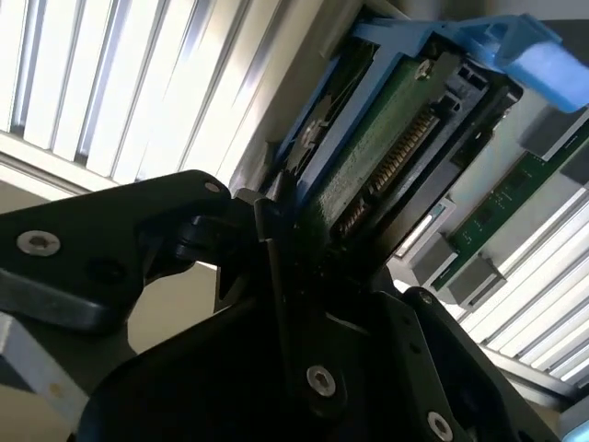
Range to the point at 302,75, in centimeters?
21.3 cm or so.
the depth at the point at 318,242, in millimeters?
The point at 318,242 sits about 112 mm away.
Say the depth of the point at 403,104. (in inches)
Estimated at 4.0 in.
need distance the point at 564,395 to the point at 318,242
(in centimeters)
The distance is about 40.2 cm.
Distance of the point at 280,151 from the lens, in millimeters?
Around 222 mm.
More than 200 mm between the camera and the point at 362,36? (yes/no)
No.
